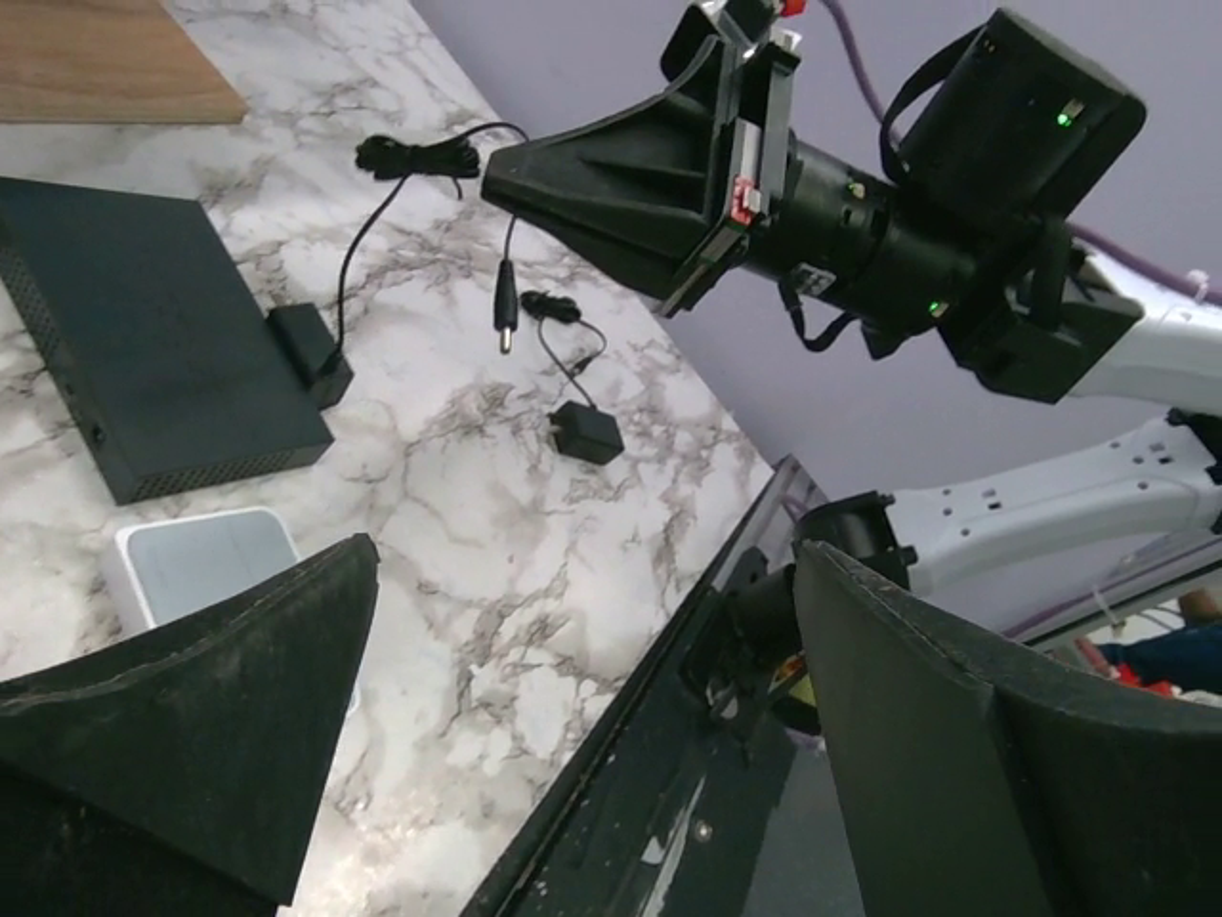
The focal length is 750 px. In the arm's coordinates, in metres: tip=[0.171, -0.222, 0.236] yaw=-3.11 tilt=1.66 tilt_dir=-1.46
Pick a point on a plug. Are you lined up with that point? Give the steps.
Plug: at (298, 329)
Where the gripper would land, going straight down: (181, 860)
Offset right in the image: about -0.052 m, ignoring height (the point only appears right of the landing spot because of the viewpoint)
Offset up in the image: about 0.242 m
Image right, in the arm's axes = (cos(yaw), sin(yaw)) = (cos(-3.11), sin(-3.11)) = (-1.000, -0.032)
Image up, in the arm's axes = (-sin(yaw), cos(yaw)) = (0.032, -1.000)
Move = offset right * image right + offset up * image up = -0.052 * (-1.000, -0.032) + 0.242 * (0.032, -1.000) = (0.060, -0.240) m
New position = tip + move = (0.171, -0.222) + (0.060, -0.240) = (0.231, -0.462) m
Length of the move = sqrt(0.060^2 + (-0.240)^2) = 0.247 m
Lined up (within 0.02 m)? 0.247 >= 0.02, so no
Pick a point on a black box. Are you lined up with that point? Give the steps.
Black box: at (184, 396)
Where the gripper would land, going straight down: (181, 860)
Offset right in the image: about -0.081 m
Offset up in the image: about 0.170 m
Image right, in the arm's axes = (cos(yaw), sin(yaw)) = (cos(-3.11), sin(-3.11)) = (-1.000, -0.032)
Image up, in the arm's axes = (-sin(yaw), cos(yaw)) = (0.032, -1.000)
Move = offset right * image right + offset up * image up = -0.081 * (-1.000, -0.032) + 0.170 * (0.032, -1.000) = (0.086, -0.167) m
New position = tip + move = (0.171, -0.222) + (0.086, -0.167) = (0.257, -0.389) m
Length of the move = sqrt(0.086^2 + (-0.167)^2) = 0.188 m
Lined up (within 0.02 m)? 0.188 >= 0.02, so no
